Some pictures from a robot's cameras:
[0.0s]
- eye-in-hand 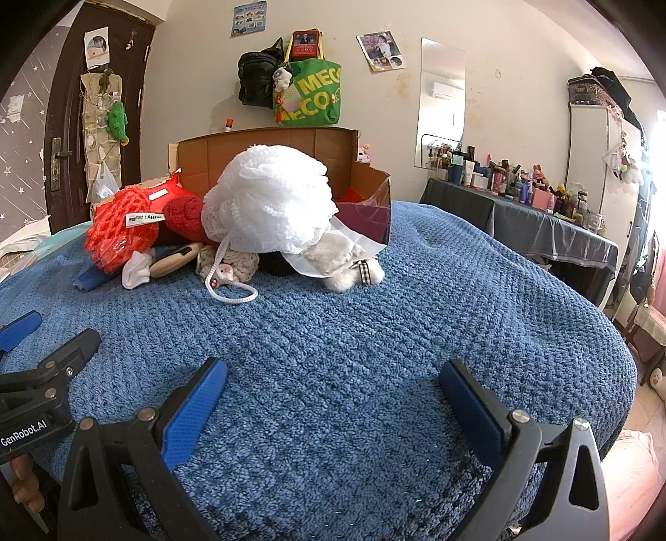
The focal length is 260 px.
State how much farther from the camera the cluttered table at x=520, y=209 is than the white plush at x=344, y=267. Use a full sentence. The additional distance from the camera to the cluttered table at x=520, y=209, beyond the white plush at x=344, y=267, is 56.4 cm.
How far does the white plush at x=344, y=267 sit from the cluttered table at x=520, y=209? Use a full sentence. Taking depth into account, the cluttered table at x=520, y=209 and the white plush at x=344, y=267 are 93.8 cm apart.
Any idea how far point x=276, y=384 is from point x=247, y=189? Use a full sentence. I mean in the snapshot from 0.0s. Measured point to point, point x=276, y=384 and point x=247, y=189 are 11.4 cm apart.
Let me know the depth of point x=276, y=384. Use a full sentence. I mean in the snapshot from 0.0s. The estimated depth of point x=276, y=384 from the camera is 9.9 cm.
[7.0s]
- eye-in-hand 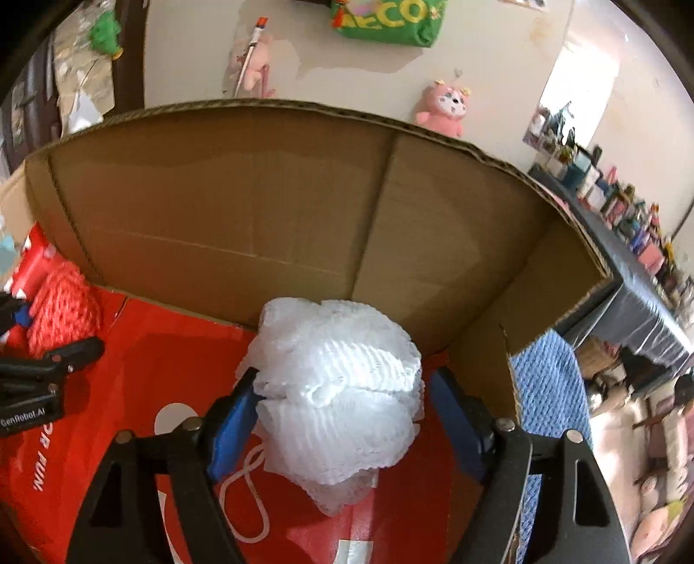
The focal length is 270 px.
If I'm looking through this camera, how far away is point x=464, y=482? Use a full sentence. From where the picture was taken, point x=464, y=482 is about 9.6 cm away.
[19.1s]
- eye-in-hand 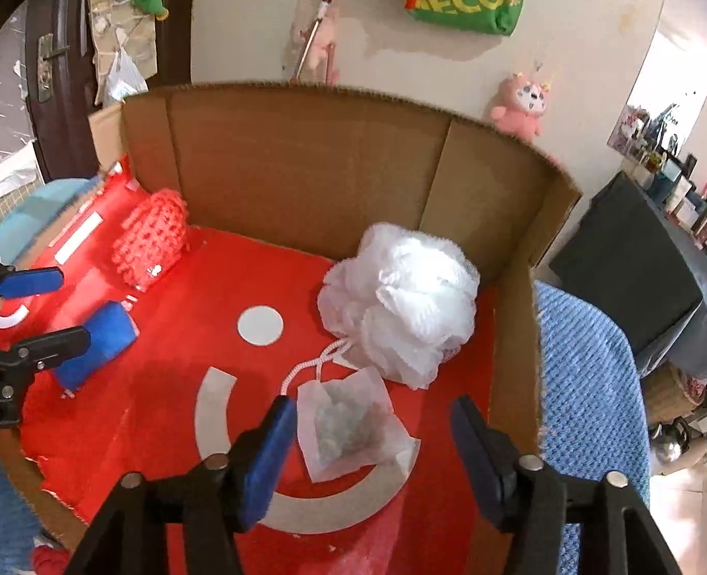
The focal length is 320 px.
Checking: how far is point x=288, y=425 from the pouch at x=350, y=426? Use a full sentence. The vector from point x=288, y=425 to the pouch at x=350, y=426 has a length of 6.8 cm.
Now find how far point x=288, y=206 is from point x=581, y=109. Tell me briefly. Point x=581, y=109 and point x=288, y=206 sit about 106.7 cm from each other.
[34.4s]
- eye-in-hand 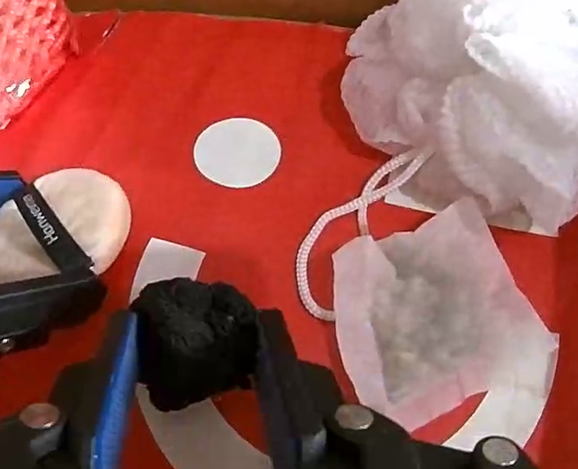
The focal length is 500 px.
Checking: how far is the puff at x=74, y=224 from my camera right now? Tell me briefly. The puff at x=74, y=224 is at a depth of 14.6 cm.
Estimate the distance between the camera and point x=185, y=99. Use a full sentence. Relative to the camera, point x=185, y=99 sits at a depth of 18.9 cm.
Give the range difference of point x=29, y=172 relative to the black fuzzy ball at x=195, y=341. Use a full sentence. Point x=29, y=172 is more remote from the camera than the black fuzzy ball at x=195, y=341 by 6.5 cm.
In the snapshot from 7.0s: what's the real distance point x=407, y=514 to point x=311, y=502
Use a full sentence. Point x=311, y=502 lies at a distance from point x=407, y=514 of about 5.4 cm.
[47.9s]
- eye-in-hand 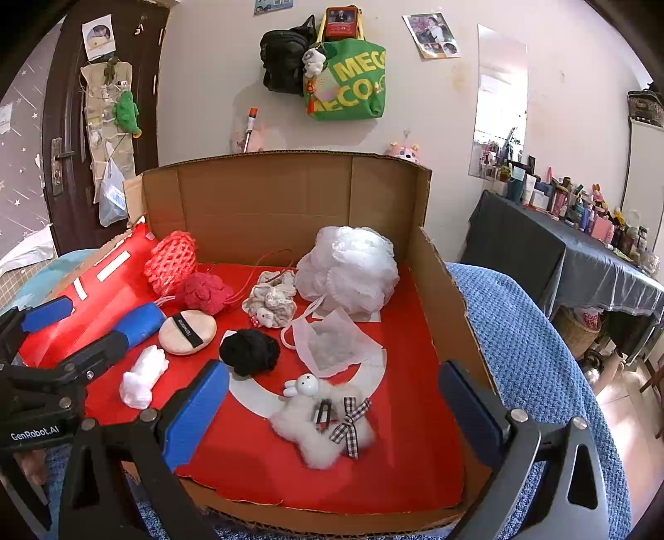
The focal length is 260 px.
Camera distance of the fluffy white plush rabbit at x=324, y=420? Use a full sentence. Seen from the camera, the fluffy white plush rabbit at x=324, y=420 lies at a depth of 13.6 cm.
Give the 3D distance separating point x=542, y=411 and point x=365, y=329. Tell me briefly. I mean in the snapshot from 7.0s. The distance separating point x=542, y=411 and point x=365, y=329 is roughly 18.8 cm.
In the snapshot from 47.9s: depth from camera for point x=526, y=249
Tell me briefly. In camera coordinates, point x=526, y=249 has a depth of 67.2 cm.
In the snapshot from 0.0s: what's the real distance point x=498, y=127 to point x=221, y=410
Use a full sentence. The vector from point x=498, y=127 to point x=221, y=410 has a length of 181.9 cm.
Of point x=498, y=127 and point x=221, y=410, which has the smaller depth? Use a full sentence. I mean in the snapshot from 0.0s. When point x=498, y=127 and point x=221, y=410 are compared by distance to the camera, the closer is point x=221, y=410.
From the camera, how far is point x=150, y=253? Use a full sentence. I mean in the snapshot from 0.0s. As far as I can tell, point x=150, y=253 is 18.4 cm from the camera.
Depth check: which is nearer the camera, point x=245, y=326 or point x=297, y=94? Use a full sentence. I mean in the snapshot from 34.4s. Out of point x=245, y=326 and point x=297, y=94, closest to the camera is point x=245, y=326.
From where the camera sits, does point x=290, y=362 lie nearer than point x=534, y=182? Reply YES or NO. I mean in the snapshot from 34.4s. YES
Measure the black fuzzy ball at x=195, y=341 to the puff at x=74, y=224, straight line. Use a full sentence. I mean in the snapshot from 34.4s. The direct distance between the black fuzzy ball at x=195, y=341 and the puff at x=74, y=224 works out to 6.5 cm.
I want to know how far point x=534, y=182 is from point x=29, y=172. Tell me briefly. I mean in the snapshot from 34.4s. The straight-line distance between point x=534, y=182 and point x=29, y=172 is 17.9 cm.
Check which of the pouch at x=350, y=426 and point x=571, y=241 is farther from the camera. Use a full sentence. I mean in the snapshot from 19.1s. As for the pouch at x=350, y=426 and point x=571, y=241, the farther away is point x=571, y=241.
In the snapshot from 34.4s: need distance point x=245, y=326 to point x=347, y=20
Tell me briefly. The distance separating point x=245, y=326 and point x=347, y=20 is roughly 14.7 cm.
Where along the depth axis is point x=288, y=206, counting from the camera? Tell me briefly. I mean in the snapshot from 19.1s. In camera coordinates, point x=288, y=206 has a depth of 22.9 cm.
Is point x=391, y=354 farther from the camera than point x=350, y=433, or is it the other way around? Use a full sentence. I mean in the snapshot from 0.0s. Looking at point x=391, y=354 and point x=350, y=433, the one further back is point x=391, y=354.
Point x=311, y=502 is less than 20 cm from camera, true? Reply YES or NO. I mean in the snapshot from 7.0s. YES
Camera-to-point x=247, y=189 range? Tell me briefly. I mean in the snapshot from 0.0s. The distance from the camera to point x=247, y=189 is 14.2 cm.
